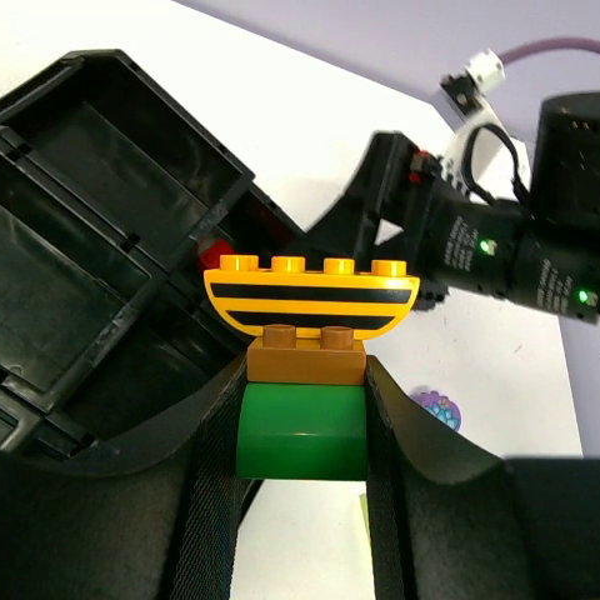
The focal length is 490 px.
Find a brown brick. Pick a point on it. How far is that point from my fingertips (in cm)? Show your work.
Where the fingertips would meet: at (307, 361), depth ≈ 14.9 cm
Brown brick: at (306, 356), depth ≈ 12.6 cm
Forward = object depth − fingertip depth = 12.6 − 14.9 = -2.3 cm
Right of the fingertips ≈ 0.1 cm
Down from the fingertips ≈ -0.4 cm
Total distance = √(forward² + right² + down²) = √((-2.3)² + 0.1² + (-0.4)²) = 2.3 cm
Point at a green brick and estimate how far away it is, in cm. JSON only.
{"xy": [301, 431], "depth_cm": 11.5}
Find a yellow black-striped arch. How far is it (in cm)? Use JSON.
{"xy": [309, 298], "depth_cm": 14.2}
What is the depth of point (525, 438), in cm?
67.1
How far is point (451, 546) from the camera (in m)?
0.046
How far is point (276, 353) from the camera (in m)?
0.127
